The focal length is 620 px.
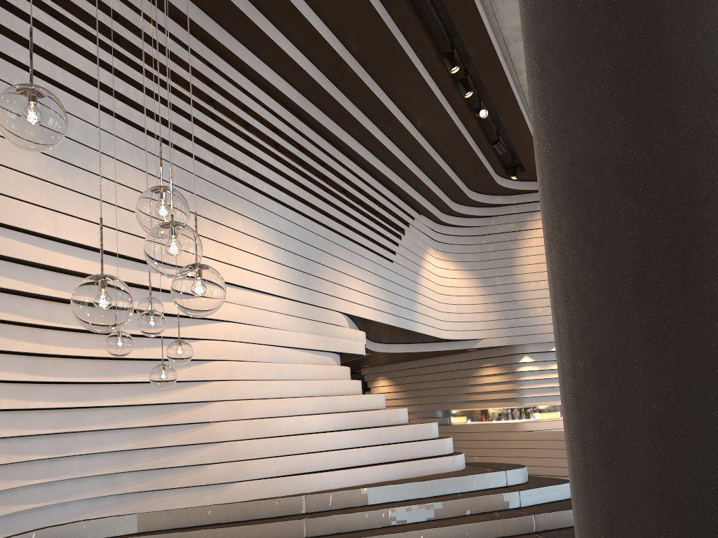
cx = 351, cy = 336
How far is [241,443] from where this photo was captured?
5.53 metres

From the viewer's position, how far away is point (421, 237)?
11.6 metres

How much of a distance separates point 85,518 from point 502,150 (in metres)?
8.45

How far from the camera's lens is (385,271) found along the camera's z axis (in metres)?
9.58

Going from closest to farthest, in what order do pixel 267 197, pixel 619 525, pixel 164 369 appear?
pixel 619 525 < pixel 164 369 < pixel 267 197

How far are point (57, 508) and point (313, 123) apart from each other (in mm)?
5284

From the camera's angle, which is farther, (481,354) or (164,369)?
(481,354)

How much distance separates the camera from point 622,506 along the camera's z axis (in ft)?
2.09

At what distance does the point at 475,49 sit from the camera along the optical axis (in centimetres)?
764

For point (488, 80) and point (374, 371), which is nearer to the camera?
point (488, 80)

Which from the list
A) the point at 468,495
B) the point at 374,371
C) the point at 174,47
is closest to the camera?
the point at 174,47

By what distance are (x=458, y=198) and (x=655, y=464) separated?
12001 mm

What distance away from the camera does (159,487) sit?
17.1ft

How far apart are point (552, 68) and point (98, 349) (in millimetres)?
4442

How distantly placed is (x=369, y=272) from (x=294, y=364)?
2903 millimetres

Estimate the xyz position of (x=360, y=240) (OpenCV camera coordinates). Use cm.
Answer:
(13, -135, 878)

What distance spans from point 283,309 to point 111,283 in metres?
4.89

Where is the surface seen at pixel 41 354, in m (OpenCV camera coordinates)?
(-2.14, 0.13, 4.27)

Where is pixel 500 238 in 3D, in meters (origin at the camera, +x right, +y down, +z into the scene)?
(3.07, -2.02, 12.80)

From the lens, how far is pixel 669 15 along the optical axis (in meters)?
0.61

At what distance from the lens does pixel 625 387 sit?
63 centimetres

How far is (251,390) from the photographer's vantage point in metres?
5.75

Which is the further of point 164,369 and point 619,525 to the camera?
point 164,369
